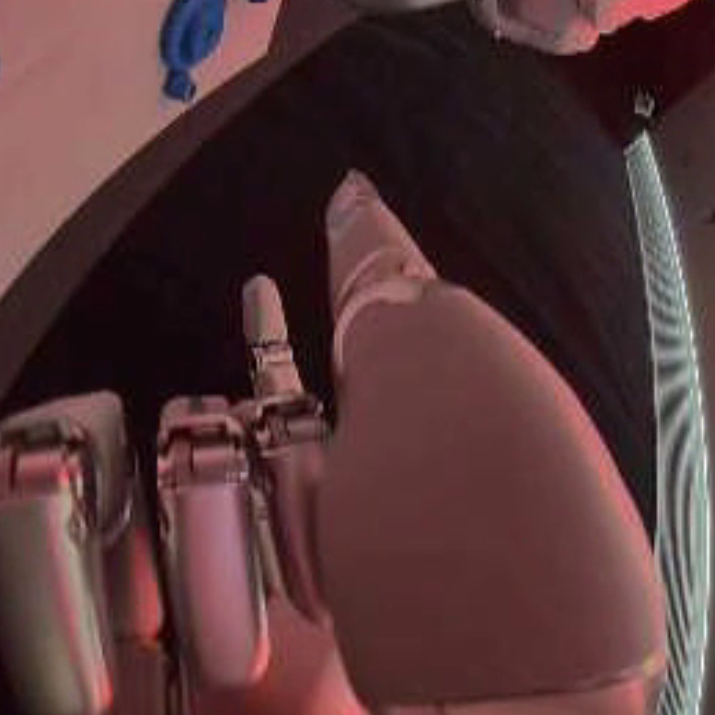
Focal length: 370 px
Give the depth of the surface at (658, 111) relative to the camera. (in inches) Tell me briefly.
In camera coordinates, the surface at (658, 111) has a depth of 87.9 inches.
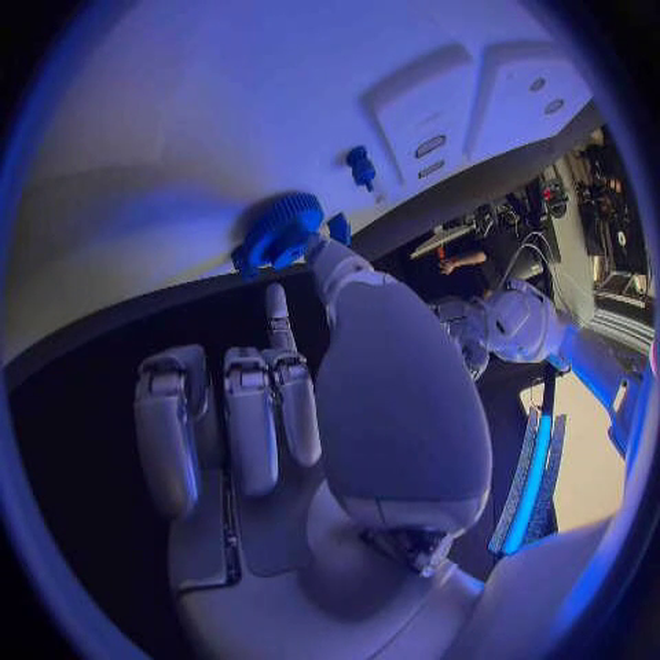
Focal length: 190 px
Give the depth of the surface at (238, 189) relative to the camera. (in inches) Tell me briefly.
In camera coordinates, the surface at (238, 189) has a depth of 3.1 inches.
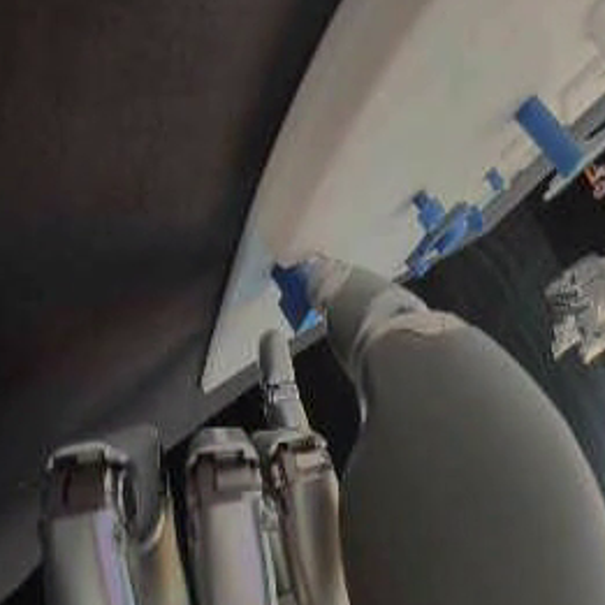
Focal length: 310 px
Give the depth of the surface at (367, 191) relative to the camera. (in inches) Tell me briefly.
In camera coordinates, the surface at (367, 191) has a depth of 4.4 inches.
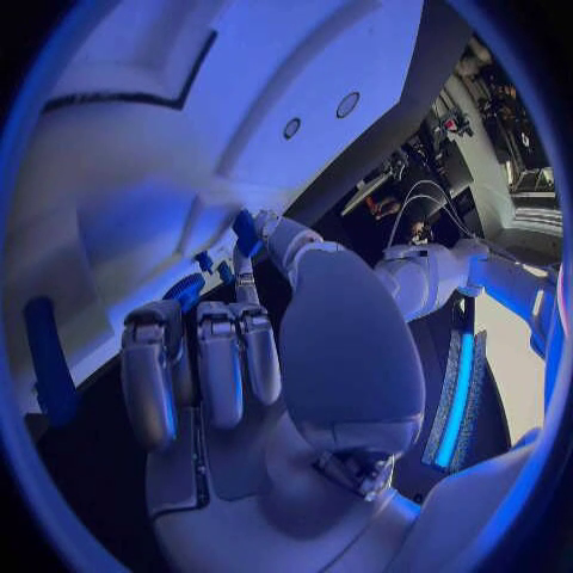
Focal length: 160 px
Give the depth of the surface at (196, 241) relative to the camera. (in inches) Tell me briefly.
In camera coordinates, the surface at (196, 241) has a depth of 4.1 inches.
